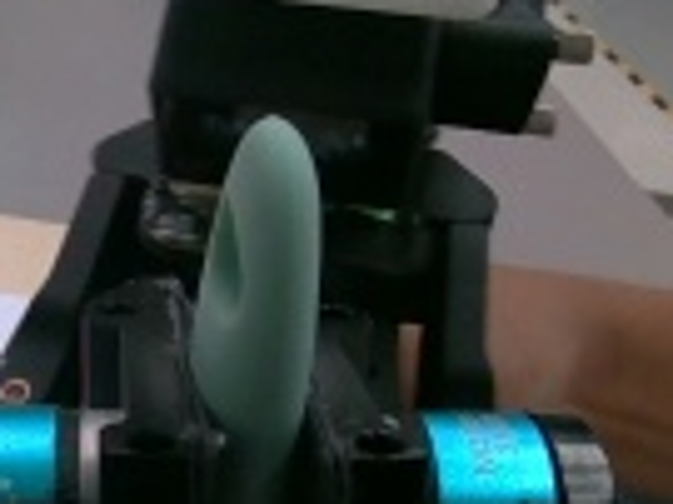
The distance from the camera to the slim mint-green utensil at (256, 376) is 87mm.
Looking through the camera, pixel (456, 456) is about 85mm away.
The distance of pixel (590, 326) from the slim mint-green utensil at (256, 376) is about 227mm.
